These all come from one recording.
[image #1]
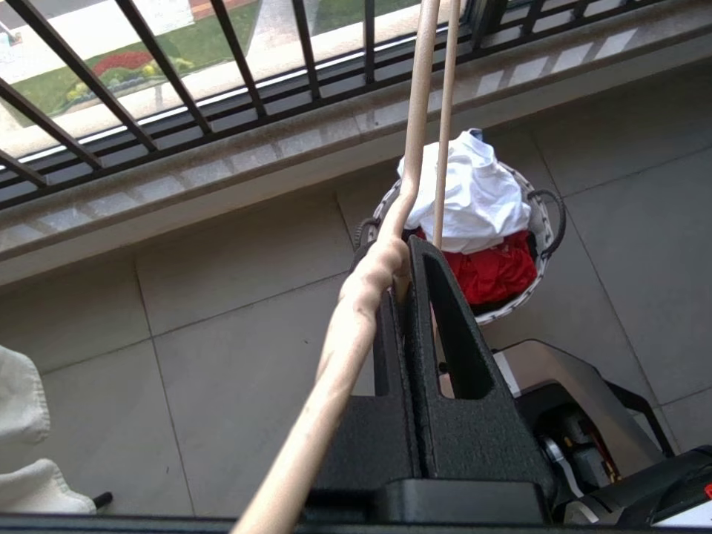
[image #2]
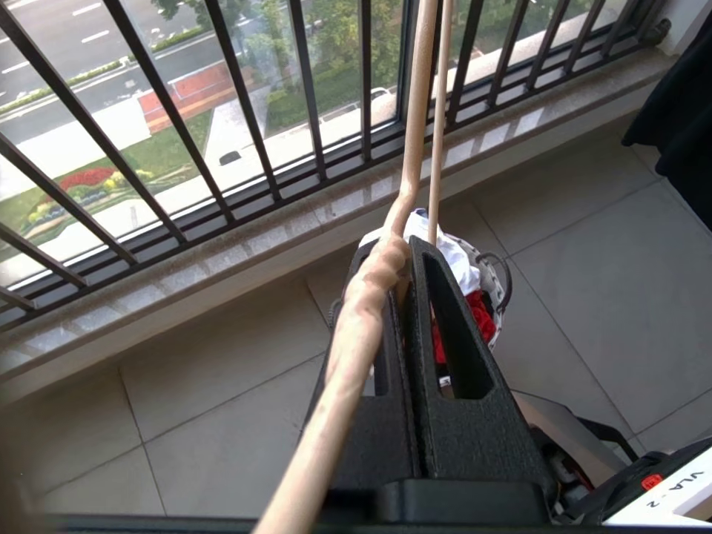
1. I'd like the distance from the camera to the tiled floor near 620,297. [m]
about 1.499 meters
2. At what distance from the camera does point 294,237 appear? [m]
about 1.315 meters
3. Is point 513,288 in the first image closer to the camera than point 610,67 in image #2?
yes
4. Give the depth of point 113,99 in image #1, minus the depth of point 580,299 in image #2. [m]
-0.542 meters
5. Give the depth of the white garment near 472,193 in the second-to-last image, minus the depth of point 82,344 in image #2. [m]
-0.323 meters
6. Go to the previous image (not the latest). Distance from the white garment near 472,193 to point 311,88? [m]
about 0.469 meters
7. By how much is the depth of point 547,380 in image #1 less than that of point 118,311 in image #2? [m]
0.224 meters
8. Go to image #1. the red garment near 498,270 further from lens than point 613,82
no
